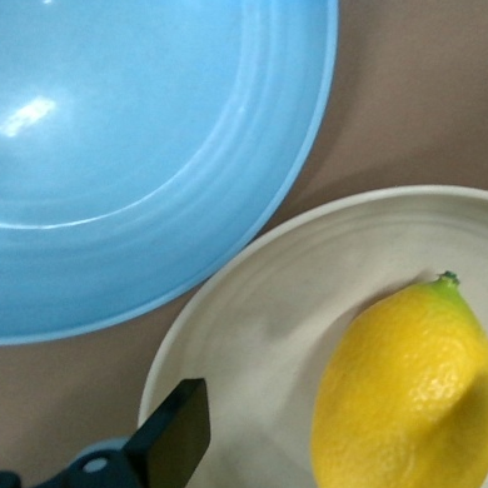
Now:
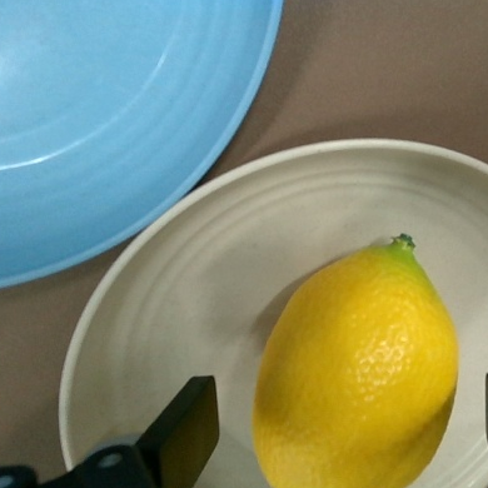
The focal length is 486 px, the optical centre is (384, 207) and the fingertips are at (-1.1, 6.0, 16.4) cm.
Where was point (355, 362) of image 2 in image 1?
[409, 400]
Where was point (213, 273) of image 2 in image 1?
[269, 308]
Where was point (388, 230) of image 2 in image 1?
[432, 263]
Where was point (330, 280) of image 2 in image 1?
[382, 321]
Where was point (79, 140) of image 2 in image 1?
[150, 193]
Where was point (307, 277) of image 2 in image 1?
[356, 308]
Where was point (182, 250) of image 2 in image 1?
[242, 289]
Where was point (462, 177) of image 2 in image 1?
out of view
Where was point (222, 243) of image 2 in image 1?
[278, 281]
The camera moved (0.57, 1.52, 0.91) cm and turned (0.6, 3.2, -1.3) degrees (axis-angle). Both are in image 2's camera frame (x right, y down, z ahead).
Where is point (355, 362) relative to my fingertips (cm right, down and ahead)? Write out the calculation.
Same point in image 1: (409, 400)
Lens distortion: small
With the camera's turn undone = (409, 400) rotated by (-0.6, -3.2, 1.3) degrees = (377, 406)
Disparity in y = 406 - 362 = 44 px
Pixels from centre = 406 - 207 = 199 px
Depth = (focal length × move down - pixels from centre × move ahead) / disparity = (486 × 1.52 - 199 × 0.91) / 44 = (738.72 - 181.09) / 44 = 557.63 / 44 = 12.7 cm
Right of the camera = (x - centre x) × depth / focal length = (355 - 384) × 12.7 / 486 = -0.8 cm
Down from the camera = (y - centre y) × depth / focal length = (362 - 207) × 12.7 / 486 = 4.1 cm
From the fingertips = (right, down, depth) - fingertips = (-0.8, 4.1, 12.7) - (-1.1, 6.0, 16.4) = (0.3, -1.9, -3.7) cm
Would the fingertips close on that exact spot? no
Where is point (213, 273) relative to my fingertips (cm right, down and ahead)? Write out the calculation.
Same point in image 1: (269, 308)
Lens distortion: small
With the camera's turn undone = (269, 308) rotated by (-0.6, -3.2, 1.3) degrees = (237, 312)
Disparity in y = 312 - 273 = 39 px
Pixels from centre = 312 - 207 = 105 px
Depth = (focal length × move down - pixels from centre × move ahead) / disparity = (486 × 1.52 - 105 × 0.91) / 39 = (738.72 - 95.55) / 39 = 643.17 / 39 = 16.5 cm
Right of the camera = (x - centre x) × depth / focal length = (213 - 384) × 16.5 / 486 = -5.8 cm
Down from the camera = (y - centre y) × depth / focal length = (273 - 207) × 16.5 / 486 = 2.2 cm
From the fingertips = (right, down, depth) - fingertips = (-5.8, 2.2, 16.5) - (-1.1, 6.0, 16.4) = (-4.7, -3.8, 0.1) cm
Would the fingertips close on that exact spot? no
